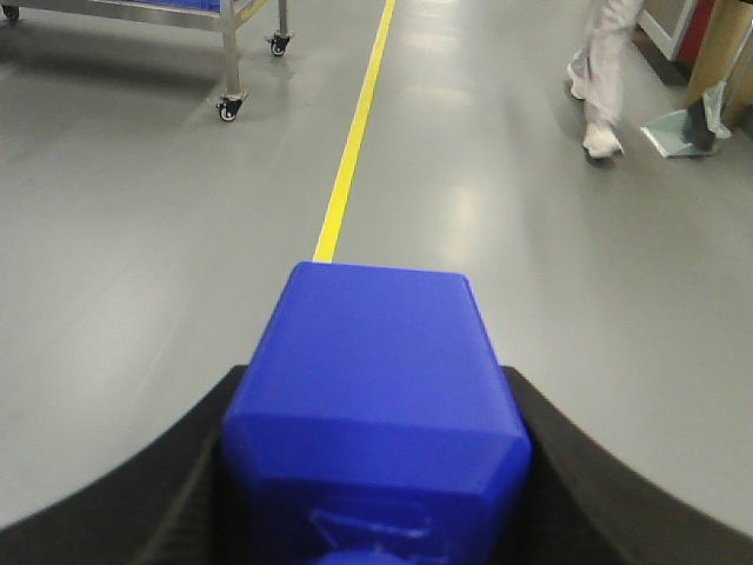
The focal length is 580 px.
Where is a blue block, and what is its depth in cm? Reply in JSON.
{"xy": [374, 434], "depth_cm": 8.5}
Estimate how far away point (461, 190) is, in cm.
205.3
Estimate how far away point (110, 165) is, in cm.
197.9
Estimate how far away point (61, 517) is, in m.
0.070
